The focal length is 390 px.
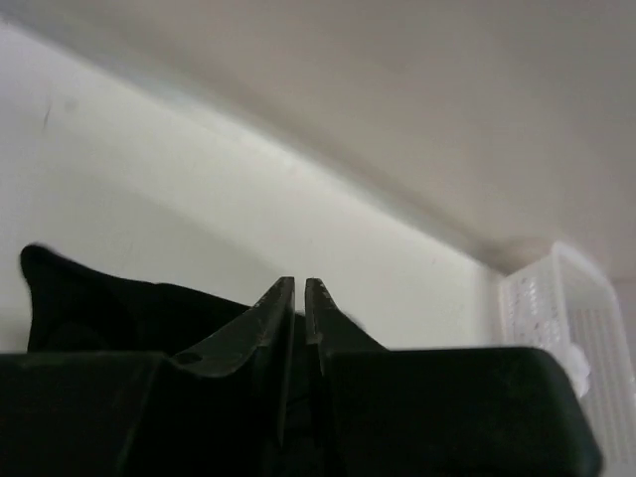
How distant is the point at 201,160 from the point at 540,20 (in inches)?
11.82

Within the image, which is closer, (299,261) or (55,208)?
(55,208)

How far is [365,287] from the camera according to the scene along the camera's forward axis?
472mm

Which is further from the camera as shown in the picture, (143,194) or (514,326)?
(514,326)

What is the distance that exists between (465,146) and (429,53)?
0.13 meters

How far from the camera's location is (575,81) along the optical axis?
0.31m

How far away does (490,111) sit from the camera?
34.8 cm

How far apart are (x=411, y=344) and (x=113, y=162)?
395 millimetres

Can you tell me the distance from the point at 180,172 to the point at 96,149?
71 mm

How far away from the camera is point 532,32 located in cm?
27.4

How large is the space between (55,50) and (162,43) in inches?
3.58

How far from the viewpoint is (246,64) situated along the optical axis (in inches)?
13.12

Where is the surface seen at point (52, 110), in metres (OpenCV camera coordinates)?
(-0.209, -0.108, 0.310)

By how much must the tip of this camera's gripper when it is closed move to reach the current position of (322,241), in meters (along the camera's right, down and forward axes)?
(0.019, -0.019, 0.301)

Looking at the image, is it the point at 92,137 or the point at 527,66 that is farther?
the point at 92,137

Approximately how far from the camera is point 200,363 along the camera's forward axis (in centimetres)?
7.0

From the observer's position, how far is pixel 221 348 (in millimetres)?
80

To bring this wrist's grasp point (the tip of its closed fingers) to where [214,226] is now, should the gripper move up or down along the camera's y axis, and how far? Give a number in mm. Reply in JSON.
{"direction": "up", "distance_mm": 34}

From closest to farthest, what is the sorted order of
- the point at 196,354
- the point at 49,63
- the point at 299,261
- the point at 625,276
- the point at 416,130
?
the point at 196,354
the point at 49,63
the point at 416,130
the point at 299,261
the point at 625,276

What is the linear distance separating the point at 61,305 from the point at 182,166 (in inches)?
6.33

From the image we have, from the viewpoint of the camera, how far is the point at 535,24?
26.9 cm

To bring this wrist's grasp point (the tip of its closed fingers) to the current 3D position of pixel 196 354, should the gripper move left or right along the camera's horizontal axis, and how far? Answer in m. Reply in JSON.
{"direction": "left", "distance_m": 0.018}

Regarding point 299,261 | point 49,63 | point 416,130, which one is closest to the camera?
point 49,63

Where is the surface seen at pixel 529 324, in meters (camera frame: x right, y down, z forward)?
(0.325, 0.119, 0.571)

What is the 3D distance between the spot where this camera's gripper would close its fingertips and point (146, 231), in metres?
0.23

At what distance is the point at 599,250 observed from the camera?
1.881 ft

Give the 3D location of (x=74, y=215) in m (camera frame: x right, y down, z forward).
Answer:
(-0.184, -0.022, 0.298)
